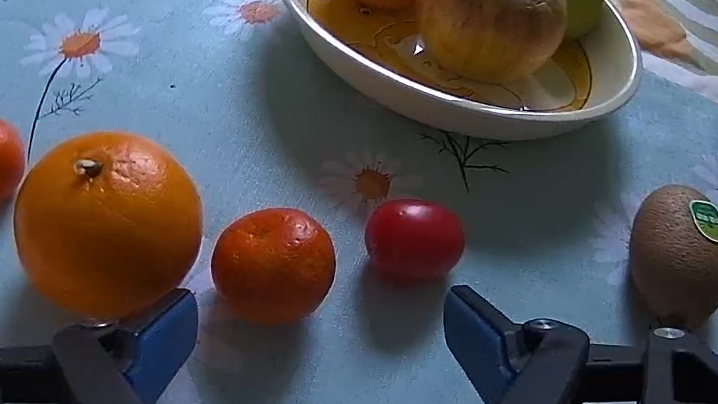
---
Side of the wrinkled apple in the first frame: right.
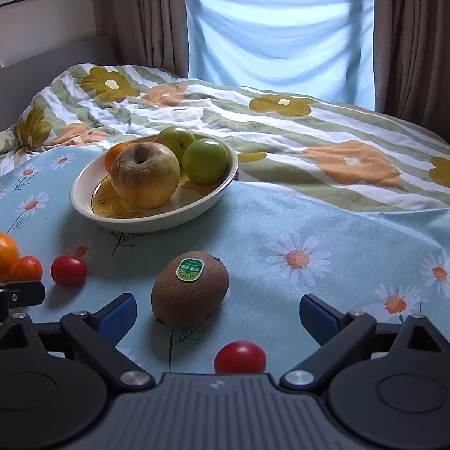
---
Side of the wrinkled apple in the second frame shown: left.
